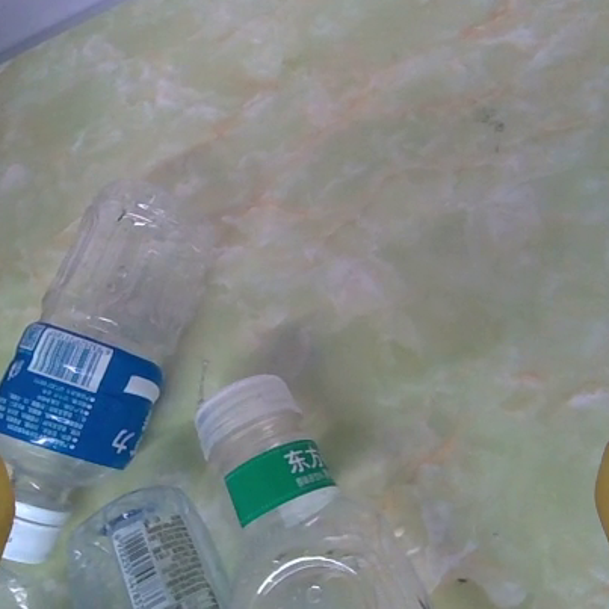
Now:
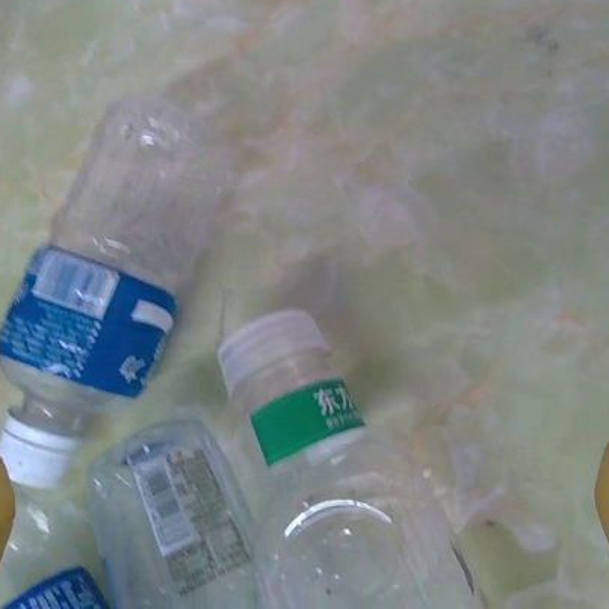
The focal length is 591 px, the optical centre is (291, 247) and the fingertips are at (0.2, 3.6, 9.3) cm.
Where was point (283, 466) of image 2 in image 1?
[257, 526]
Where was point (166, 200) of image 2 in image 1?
[156, 277]
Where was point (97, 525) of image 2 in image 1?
[76, 597]
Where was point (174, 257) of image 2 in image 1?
[162, 331]
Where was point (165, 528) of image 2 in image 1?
[142, 593]
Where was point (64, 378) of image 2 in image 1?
[52, 451]
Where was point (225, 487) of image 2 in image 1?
[203, 552]
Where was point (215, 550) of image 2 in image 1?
out of view
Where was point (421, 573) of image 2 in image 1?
out of view
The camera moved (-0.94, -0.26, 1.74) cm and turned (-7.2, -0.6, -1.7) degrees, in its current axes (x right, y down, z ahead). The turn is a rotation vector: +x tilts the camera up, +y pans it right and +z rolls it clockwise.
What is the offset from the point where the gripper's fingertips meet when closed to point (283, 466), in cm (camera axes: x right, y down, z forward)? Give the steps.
In image 1: (257, 526)
Lens distortion: small
With the camera's turn undone = (257, 526) rotated by (7.2, 0.6, 1.7) degrees = (258, 439)
Shift in y = 439 - 466 = -27 px
Pixels from centre = 439 - 247 = 192 px
Depth = (focal length * move down - pixels from centre * move ahead) / shift = (591 * (-0.26) - 192 * 1.74) / (-27) = (-153.66 - 334.08) / (-27) = -487.74 / (-27) = 18.1 cm
Right of the camera = (x - centre x) * depth / focal length = (283 - 291) * 18.1 / 591 = -0.2 cm
Down from the camera = (y - centre y) * depth / focal length = (466 - 247) * 18.1 / 591 = 6.7 cm
From the fingertips = (right, down, depth) - fingertips = (-0.2, 6.7, 18.1) - (0.2, 3.6, 9.3) = (-0.4, 3.1, 8.8) cm
Is that point where the fingertips would close? no
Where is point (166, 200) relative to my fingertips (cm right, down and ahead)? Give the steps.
In image 1: (156, 277)
Lens distortion: too large to triangulate
Estimated depth ~ 24.0 cm
Right of the camera = (x - centre x) * depth / focal length = (166 - 291) * 24.0 / 591 = -5.1 cm
Down from the camera = (y - centre y) * depth / focal length = (200 - 247) * 24.0 / 591 = -1.9 cm
From the fingertips = (right, down, depth) - fingertips = (-5.1, -1.9, 24.0) - (0.2, 3.6, 9.3) = (-5.3, -5.5, 14.7) cm
Is that point where the fingertips would close? no
